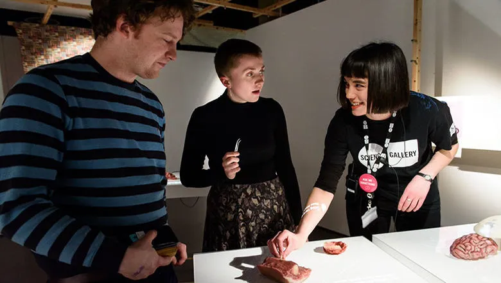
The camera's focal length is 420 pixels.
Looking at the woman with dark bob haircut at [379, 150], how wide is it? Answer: 0.47m.
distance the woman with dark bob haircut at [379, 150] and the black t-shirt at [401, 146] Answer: 0.08m.
